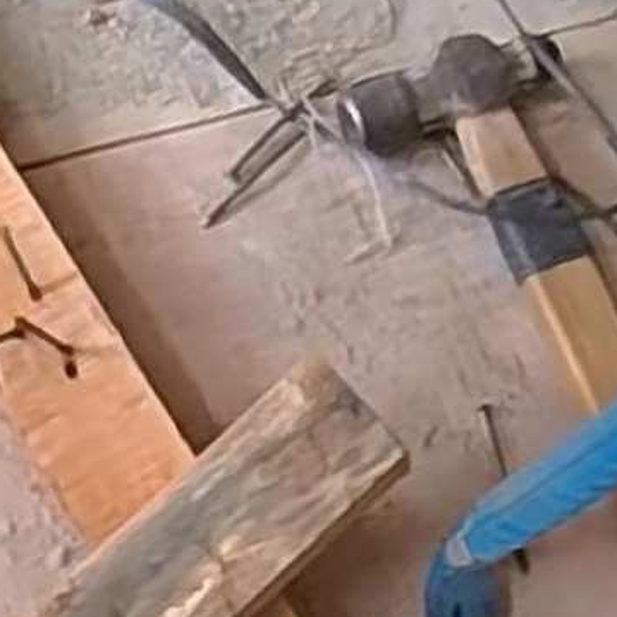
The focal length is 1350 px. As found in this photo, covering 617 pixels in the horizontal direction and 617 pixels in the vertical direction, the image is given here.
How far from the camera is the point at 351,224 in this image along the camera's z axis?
65.1cm

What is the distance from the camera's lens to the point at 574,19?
701 millimetres

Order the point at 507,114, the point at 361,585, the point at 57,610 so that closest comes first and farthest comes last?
1. the point at 57,610
2. the point at 361,585
3. the point at 507,114

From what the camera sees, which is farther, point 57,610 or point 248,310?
point 248,310

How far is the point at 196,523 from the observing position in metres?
0.52

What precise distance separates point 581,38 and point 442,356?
18.9cm

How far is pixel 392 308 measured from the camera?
638 millimetres

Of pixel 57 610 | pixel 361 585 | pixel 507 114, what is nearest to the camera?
pixel 57 610

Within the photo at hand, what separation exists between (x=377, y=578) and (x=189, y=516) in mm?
107

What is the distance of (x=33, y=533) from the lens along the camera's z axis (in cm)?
58.4

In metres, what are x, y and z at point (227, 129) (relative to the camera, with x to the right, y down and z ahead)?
(-0.040, -0.089, 0.664)

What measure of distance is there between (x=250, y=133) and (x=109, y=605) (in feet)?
0.84

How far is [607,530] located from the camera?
0.60m

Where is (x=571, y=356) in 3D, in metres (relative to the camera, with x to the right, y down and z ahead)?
(0.116, 0.021, 0.612)

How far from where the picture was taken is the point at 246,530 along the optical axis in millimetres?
518

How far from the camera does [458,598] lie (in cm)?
57.3

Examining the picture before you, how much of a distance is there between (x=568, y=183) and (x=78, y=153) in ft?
0.79

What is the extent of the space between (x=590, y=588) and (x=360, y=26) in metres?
0.30

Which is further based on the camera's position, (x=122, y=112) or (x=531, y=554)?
(x=122, y=112)

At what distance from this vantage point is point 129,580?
0.51m

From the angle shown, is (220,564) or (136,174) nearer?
(220,564)

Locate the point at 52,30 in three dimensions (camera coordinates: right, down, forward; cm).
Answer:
(-13.1, -14.3, 67.8)

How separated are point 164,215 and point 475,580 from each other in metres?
0.22
